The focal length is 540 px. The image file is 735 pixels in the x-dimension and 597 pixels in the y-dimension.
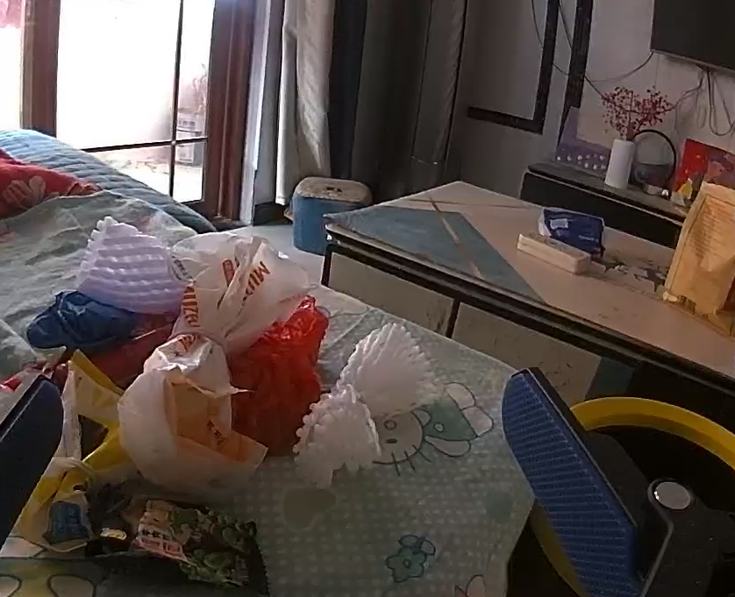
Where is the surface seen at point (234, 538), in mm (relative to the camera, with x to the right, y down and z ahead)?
(-55, 110, 222)

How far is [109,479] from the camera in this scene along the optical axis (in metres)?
0.222

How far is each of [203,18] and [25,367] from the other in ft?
6.552

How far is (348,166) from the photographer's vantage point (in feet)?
7.555

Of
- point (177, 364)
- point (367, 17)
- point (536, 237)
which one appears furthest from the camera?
point (367, 17)

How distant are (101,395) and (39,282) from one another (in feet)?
0.676

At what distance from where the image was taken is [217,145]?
6.953ft

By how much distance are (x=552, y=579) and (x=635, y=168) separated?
87.56 inches

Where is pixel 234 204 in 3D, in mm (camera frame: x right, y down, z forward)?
(-573, -405, 2269)

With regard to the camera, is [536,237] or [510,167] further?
[510,167]

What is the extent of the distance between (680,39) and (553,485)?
7.958 feet

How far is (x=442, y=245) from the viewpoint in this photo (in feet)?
3.571

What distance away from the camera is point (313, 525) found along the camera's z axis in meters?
0.243

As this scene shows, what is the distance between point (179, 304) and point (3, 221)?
30.4 cm

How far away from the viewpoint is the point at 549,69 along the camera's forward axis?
90.55 inches

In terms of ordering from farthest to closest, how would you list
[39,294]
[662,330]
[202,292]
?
[662,330] > [39,294] > [202,292]

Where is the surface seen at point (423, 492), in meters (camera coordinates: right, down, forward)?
(0.032, 0.104, 0.279)

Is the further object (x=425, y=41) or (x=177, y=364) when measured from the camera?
(x=425, y=41)

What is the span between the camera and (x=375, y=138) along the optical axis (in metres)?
2.427

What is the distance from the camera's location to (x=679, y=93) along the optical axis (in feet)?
6.406

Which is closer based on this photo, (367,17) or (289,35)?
(289,35)

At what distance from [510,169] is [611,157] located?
1.972 feet

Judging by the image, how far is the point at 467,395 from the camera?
1.218 ft
